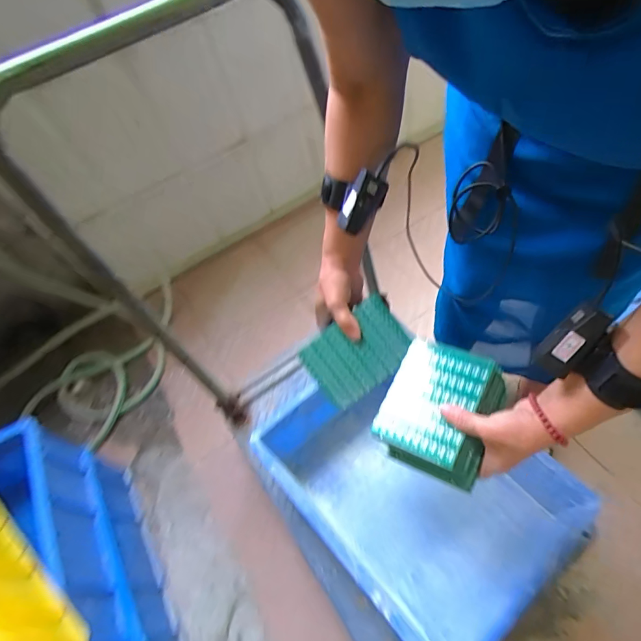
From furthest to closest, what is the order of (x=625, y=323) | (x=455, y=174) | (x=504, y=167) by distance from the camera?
(x=455, y=174) > (x=504, y=167) > (x=625, y=323)

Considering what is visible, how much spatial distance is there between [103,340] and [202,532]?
721 millimetres

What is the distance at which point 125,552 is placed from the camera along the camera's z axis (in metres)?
0.89

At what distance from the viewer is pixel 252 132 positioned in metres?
1.25

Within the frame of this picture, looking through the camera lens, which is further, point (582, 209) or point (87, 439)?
point (87, 439)

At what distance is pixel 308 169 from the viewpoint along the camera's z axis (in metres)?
1.42

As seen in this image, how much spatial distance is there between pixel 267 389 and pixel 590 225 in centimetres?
73.3

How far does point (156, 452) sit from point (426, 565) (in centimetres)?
74.5

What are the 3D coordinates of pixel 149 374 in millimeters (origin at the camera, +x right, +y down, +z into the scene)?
(-492, 163, 1234)

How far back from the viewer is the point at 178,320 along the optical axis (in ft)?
4.35

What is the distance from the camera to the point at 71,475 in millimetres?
879

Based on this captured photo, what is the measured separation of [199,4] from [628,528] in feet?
4.05

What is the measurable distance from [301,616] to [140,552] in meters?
0.39

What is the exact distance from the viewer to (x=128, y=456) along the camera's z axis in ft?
3.67

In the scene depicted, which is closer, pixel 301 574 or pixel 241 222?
pixel 301 574

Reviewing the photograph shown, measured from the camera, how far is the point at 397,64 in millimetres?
455

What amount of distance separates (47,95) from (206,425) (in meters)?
0.83

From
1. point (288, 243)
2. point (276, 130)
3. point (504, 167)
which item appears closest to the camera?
point (504, 167)

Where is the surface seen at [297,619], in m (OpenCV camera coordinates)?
(-0.049, 0.657, 0.858)

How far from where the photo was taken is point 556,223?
1.678 ft

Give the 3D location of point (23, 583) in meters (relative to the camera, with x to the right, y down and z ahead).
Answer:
(-0.444, 0.399, 0.631)

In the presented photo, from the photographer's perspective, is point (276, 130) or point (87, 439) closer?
point (87, 439)

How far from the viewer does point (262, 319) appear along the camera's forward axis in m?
1.34
